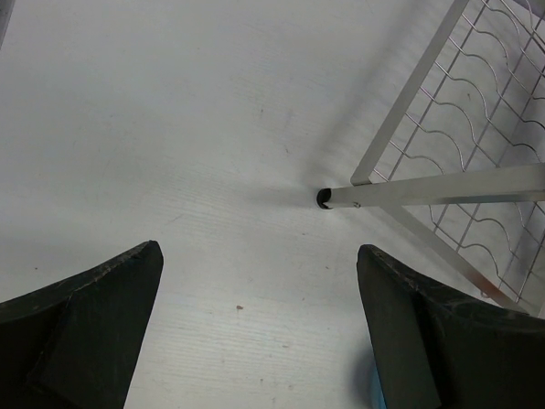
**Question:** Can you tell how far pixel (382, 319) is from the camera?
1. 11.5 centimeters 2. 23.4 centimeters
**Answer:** 1. 11.5 centimeters

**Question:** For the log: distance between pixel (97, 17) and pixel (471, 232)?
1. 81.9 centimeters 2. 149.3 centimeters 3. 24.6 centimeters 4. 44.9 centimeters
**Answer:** 4. 44.9 centimeters

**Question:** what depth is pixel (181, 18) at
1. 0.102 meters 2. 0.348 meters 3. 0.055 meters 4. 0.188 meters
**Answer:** 2. 0.348 meters

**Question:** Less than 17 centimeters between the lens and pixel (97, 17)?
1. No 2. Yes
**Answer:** 1. No

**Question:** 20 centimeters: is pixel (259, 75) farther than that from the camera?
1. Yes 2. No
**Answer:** 1. Yes

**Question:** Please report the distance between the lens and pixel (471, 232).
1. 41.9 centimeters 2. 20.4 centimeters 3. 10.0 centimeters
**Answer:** 1. 41.9 centimeters

